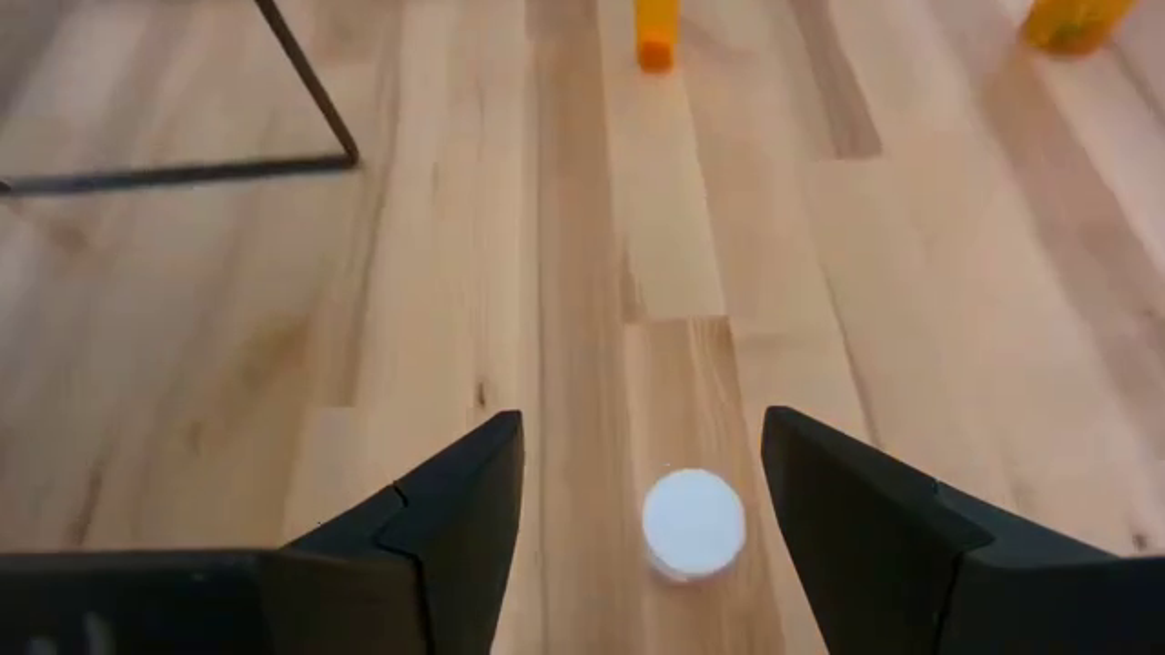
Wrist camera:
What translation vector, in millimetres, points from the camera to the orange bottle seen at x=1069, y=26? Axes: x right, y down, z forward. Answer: (240, -153, 291)
